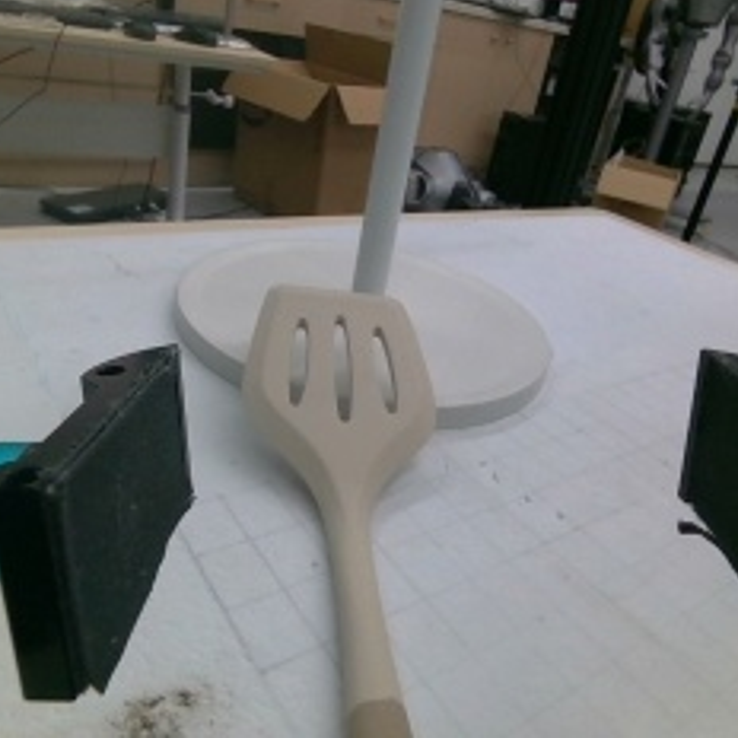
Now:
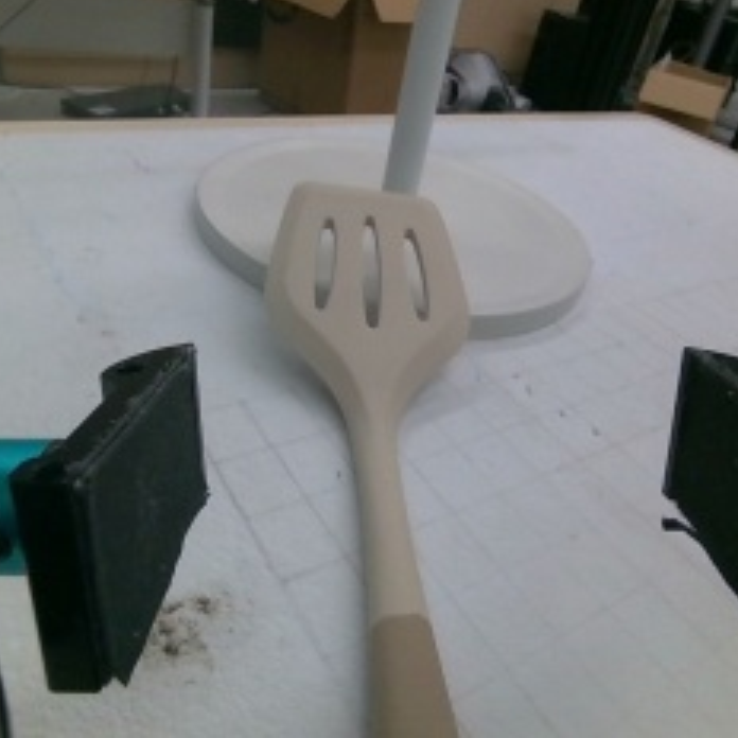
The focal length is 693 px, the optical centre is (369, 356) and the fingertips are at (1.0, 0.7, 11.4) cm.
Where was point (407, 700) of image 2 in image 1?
out of view
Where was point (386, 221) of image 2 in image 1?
[356, 320]
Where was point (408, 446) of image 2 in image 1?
[381, 535]
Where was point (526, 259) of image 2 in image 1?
[489, 351]
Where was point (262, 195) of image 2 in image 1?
[238, 297]
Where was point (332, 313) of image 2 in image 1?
[306, 408]
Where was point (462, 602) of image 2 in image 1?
[436, 687]
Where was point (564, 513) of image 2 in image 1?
[531, 596]
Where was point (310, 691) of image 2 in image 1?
out of view
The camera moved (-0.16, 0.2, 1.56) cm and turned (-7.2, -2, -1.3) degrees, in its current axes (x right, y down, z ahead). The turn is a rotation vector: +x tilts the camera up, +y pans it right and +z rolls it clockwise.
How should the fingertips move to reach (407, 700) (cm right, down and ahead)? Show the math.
In image 1: out of view, so can't triangulate
Depth by eye ~ 16.0 cm
Right of the camera = (x - centre x) * depth / focal length = (407 - 369) * 16.0 / 693 = 0.9 cm
Down from the camera = (y - centre y) * depth / focal length = (700 - 356) * 16.0 / 693 = 7.9 cm
From the fingertips = (right, down, depth) - fingertips = (0.9, 7.9, 16.0) - (1.0, 0.7, 11.4) = (-0.1, 7.2, 4.6) cm
Between the fingers? no
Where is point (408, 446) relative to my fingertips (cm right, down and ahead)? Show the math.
In image 1: (381, 535)
Lens distortion: small
Without the rotation = (381, 535) rotated by (7.2, 2, 1.3) degrees = (402, 445)
Parallax in x = 402 - 408 = -6 px, too small to triangulate
Depth by eye ~ 23.7 cm
Right of the camera = (x - centre x) * depth / focal length = (408 - 369) * 23.7 / 693 = 1.3 cm
Down from the camera = (y - centre y) * depth / focal length = (446 - 356) * 23.7 / 693 = 3.1 cm
From the fingertips = (right, down, depth) - fingertips = (1.3, 3.1, 23.7) - (1.0, 0.7, 11.4) = (0.3, 2.4, 12.3) cm
Between the fingers? no
